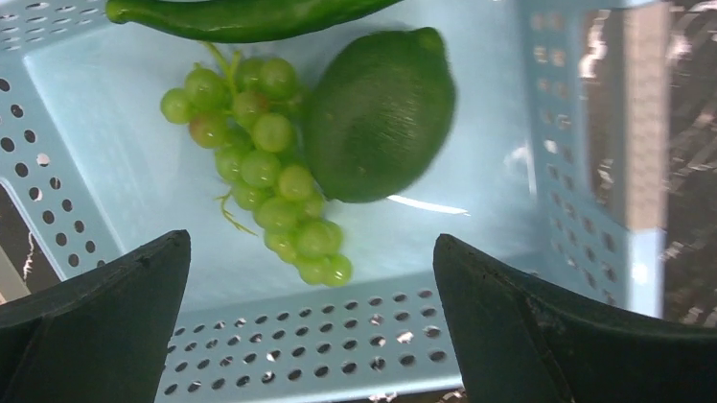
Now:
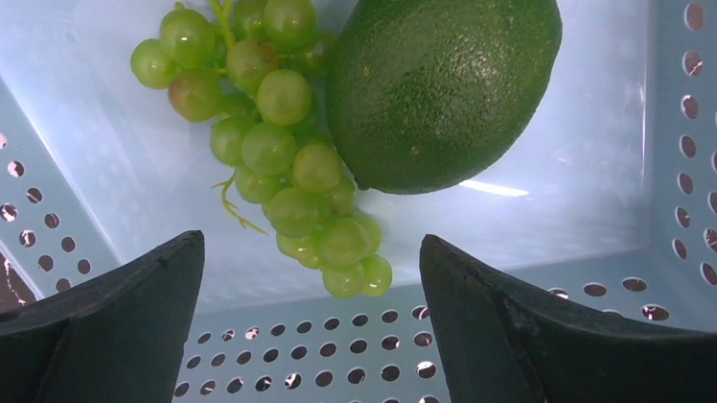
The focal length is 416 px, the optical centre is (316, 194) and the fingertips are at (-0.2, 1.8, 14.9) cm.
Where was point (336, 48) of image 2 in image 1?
[310, 100]
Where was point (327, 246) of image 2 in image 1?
[302, 241]
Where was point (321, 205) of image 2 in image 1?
[298, 211]
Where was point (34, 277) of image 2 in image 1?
[65, 270]
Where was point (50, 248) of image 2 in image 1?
[77, 248]
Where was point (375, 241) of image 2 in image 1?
[338, 241]
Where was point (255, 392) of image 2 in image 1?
[243, 365]
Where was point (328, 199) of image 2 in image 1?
[303, 206]
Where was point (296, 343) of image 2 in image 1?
[276, 328]
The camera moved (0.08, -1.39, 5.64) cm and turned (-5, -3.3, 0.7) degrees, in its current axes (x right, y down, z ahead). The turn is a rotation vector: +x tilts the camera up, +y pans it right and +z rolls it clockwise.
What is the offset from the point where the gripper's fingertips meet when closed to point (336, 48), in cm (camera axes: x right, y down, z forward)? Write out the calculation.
Match in image 1: (310, 100)
Lens distortion: small
Without the rotation = (310, 100) rotated by (5, 3.3, -0.7) degrees = (333, 61)
Disparity in y = 61 - 48 = 13 px
Pixels from centre = 61 - 194 = -133 px
Depth = (focal length × move down - pixels from centre × move ahead) / disparity = (416 × (-1.39) - (-133) × 5.64) / 13 = (-578.24 - (-750.12)) / 13 = 171.88 / 13 = 13.2 cm
Right of the camera = (x - centre x) × depth / focal length = (336 - 316) × 13.2 / 416 = 0.6 cm
Down from the camera = (y - centre y) × depth / focal length = (48 - 194) × 13.2 / 416 = -4.6 cm
Offset = (right, down, depth) - fingertips = (0.6, -4.6, 13.2) - (-0.2, 1.8, 14.9) = (0.8, -6.4, -1.7) cm
Between the fingers? no
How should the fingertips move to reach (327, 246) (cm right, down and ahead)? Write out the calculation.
Match in image 1: (302, 241)
Lens distortion: small
Without the rotation = (302, 241) rotated by (5, 3.3, -0.7) degrees = (326, 205)
Disparity in y = 205 - 246 = -41 px
Pixels from centre = 205 - 194 = 11 px
Depth = (focal length × move down - pixels from centre × move ahead) / disparity = (416 × (-1.39) - 11 × 5.64) / (-41) = (-578.24 - 62.04) / (-41) = -640.28 / (-41) = 15.6 cm
Right of the camera = (x - centre x) × depth / focal length = (327 - 316) × 15.6 / 416 = 0.4 cm
Down from the camera = (y - centre y) × depth / focal length = (246 - 194) × 15.6 / 416 = 1.9 cm
Offset = (right, down, depth) - fingertips = (0.4, 1.9, 15.6) - (-0.2, 1.8, 14.9) = (0.6, 0.1, 0.7) cm
Between the fingers? yes
